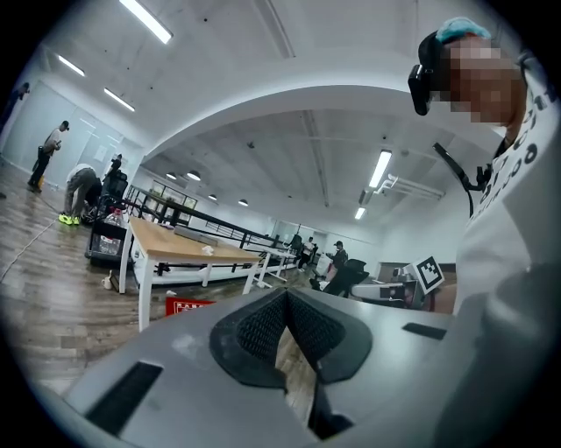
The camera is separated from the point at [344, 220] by 5794 millimetres.
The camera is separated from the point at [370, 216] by 5186 millimetres.
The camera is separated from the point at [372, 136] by 2018 millimetres.
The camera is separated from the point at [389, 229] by 4597 millimetres.
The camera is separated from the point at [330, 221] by 5956 millimetres.
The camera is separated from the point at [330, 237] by 5790 millimetres.
